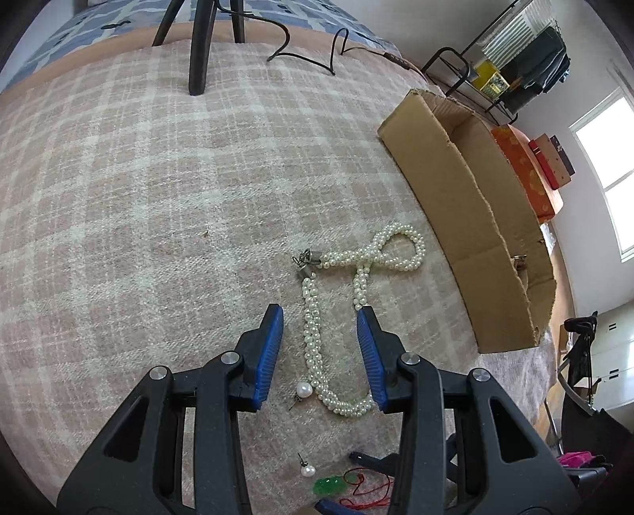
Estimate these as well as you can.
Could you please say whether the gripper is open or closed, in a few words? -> The gripper is open.
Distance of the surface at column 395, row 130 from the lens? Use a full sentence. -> By my estimate, the surface at column 395, row 130 is 20.1 centimeters from the camera.
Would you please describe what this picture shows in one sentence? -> A black two-fingered gripper with blue pads reaches towards a pearl necklace lying on a beige plaid cloth, with an open cardboard box beside it and a room with a window and a clothes rack in the background.
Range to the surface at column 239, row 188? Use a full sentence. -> From where the picture was taken, the surface at column 239, row 188 is about 14.7 centimeters away.
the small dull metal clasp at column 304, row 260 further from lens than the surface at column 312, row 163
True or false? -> false
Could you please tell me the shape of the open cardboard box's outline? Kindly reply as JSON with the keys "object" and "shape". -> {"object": "open cardboard box", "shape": "rectangular"}
